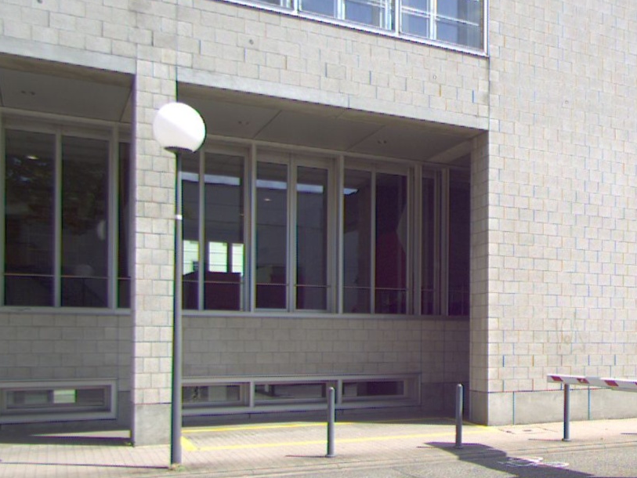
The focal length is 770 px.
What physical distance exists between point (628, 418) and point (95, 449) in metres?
8.33

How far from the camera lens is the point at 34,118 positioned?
1382 cm

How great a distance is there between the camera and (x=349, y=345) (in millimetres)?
14544

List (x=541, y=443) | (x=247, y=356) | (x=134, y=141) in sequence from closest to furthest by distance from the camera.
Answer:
(x=541, y=443) → (x=134, y=141) → (x=247, y=356)

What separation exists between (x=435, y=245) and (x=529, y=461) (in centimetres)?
755

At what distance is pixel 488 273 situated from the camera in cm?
1264

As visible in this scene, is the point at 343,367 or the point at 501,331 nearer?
the point at 501,331

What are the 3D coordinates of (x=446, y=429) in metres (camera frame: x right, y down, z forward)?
(1.90, 2.74, 11.36)

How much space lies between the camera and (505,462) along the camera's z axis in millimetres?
8650

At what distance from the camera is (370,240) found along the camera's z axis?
59.1 feet

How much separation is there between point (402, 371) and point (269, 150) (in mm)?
4686

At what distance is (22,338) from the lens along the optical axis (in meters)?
13.0

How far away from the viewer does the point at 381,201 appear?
18.1 meters

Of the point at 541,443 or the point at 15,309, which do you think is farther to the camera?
the point at 15,309

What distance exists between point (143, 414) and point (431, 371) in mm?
6120

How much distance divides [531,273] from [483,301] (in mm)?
1053

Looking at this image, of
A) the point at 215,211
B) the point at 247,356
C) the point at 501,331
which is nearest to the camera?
the point at 501,331

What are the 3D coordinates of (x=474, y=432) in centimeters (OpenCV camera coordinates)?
(229, 275, 1114)

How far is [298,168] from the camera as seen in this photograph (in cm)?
1794

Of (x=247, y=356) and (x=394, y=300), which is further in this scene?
(x=394, y=300)

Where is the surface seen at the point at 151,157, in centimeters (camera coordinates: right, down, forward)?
(-214, -101, 1121)

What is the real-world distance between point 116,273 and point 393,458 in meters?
6.46

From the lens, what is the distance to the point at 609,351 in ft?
43.7
